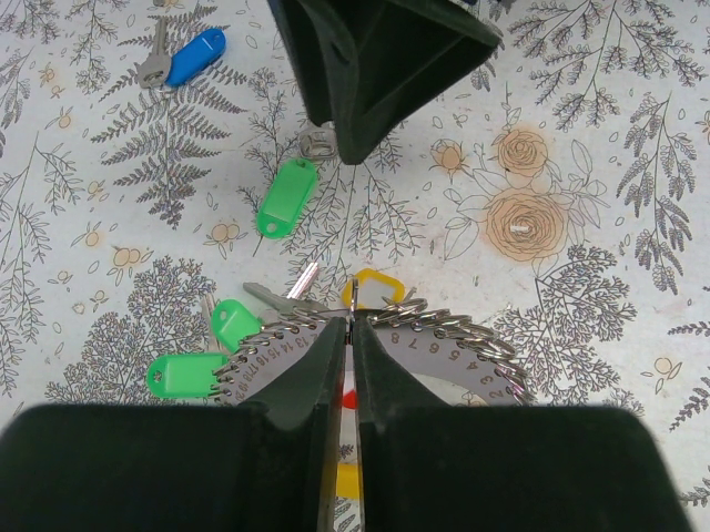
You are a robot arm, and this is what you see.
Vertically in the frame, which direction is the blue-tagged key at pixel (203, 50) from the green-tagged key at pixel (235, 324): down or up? up
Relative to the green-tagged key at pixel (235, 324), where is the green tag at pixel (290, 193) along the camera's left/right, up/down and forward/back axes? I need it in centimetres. right 2.5 centimeters / up 7.0 centimeters / forward 1.8 centimeters
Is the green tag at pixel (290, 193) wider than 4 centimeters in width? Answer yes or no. no
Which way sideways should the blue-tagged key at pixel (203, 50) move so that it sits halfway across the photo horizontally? right
